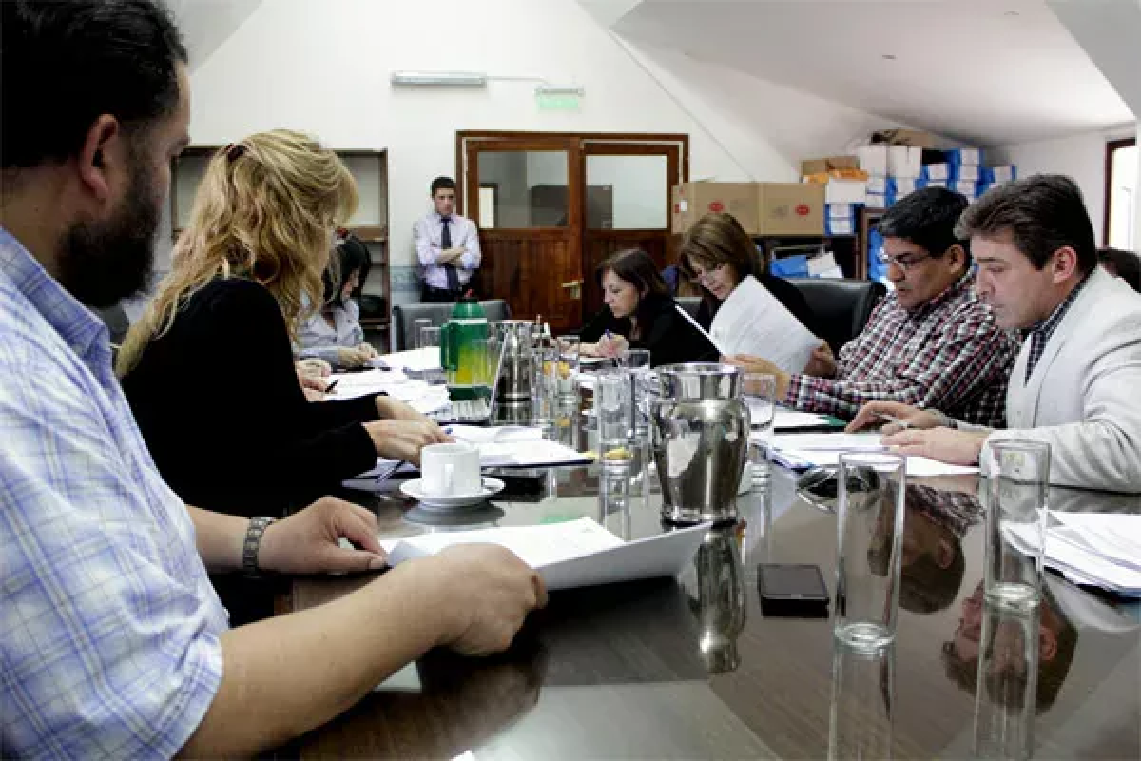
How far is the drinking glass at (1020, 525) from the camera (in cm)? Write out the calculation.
Edges: (1014, 439), (1014, 609)
True size parallel to the image plane ≈ 16.3 cm
Apparent size = 609 - 439 = 170 px
Focal length ≈ 1050 px
Distance = focal length · true size / apparent size = 1050 · 16.3 / 170 = 100.7 cm
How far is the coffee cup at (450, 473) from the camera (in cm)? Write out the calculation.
Edges: (420, 469), (480, 469)
True size parallel to the image plane ≈ 8.1 cm
Apparent size = 480 - 420 = 60 px
Distance = focal length · true size / apparent size = 1050 · 8.1 / 60 = 141.8 cm
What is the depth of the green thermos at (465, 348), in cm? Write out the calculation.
Edges: (466, 298), (465, 387)
True size parallel to the image plane ≈ 21.2 cm
Apparent size = √((466 - 465)² + (387 - 298)²) = 89 px
Distance = focal length · true size / apparent size = 1050 · 21.2 / 89 = 250.1 cm
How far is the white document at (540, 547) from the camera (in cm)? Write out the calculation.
Edges: (390, 563), (708, 532)
True size parallel to the image plane ≈ 31.8 cm
Apparent size = √((708 - 390)² + (563 - 532)²) = 320 px
Distance = focal length · true size / apparent size = 1050 · 31.8 / 320 = 104.3 cm
